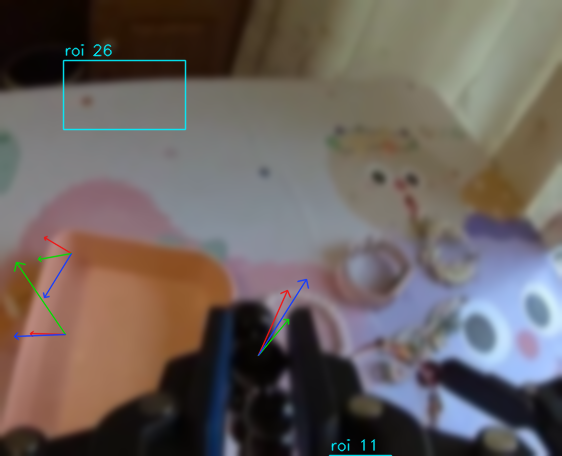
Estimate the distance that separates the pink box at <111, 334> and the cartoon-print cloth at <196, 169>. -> It's about 176 mm.
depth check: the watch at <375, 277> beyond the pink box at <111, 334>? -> Yes
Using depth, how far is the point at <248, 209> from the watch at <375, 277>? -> Roughly 128 mm in a straight line.
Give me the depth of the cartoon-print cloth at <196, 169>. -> That's 399 mm.
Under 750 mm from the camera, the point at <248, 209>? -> Yes
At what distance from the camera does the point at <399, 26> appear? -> 548 mm, roughly.
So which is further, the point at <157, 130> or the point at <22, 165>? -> The point at <157, 130> is the farther one.
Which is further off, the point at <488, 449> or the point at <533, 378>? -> The point at <533, 378>, by depth.
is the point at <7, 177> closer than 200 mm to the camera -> No
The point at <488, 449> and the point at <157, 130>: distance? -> roughly 407 mm
